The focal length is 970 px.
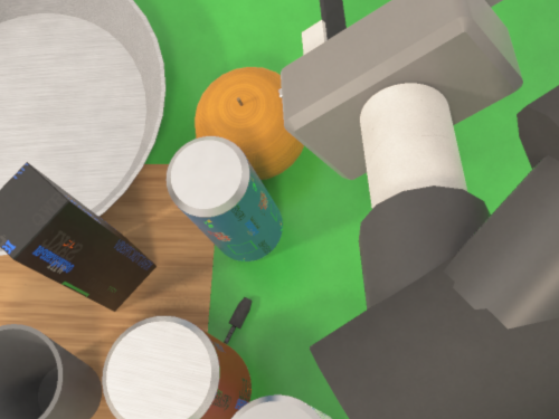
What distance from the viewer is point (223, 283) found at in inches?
28.55

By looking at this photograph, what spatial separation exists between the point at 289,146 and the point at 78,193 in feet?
0.59

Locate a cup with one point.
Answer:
(24, 384)

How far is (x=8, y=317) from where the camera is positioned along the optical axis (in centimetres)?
74.6

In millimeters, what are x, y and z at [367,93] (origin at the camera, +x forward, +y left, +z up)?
(452, -41, 54)

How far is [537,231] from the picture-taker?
33.5 cm

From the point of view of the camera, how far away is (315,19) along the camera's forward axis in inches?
30.38

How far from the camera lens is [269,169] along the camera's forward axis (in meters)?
0.69

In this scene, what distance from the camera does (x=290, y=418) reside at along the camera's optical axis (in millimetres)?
569

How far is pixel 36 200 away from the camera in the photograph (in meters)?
0.57

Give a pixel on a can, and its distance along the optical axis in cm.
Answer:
(174, 381), 59.8 cm

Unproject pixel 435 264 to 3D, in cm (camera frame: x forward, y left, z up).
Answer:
(37.0, -6.0, -2.1)

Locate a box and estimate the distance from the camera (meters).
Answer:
(63, 239), 0.595 meters

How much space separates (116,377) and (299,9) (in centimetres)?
33.5

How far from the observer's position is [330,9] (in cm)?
53.4

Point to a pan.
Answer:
(11, 95)

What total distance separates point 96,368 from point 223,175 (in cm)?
20.8
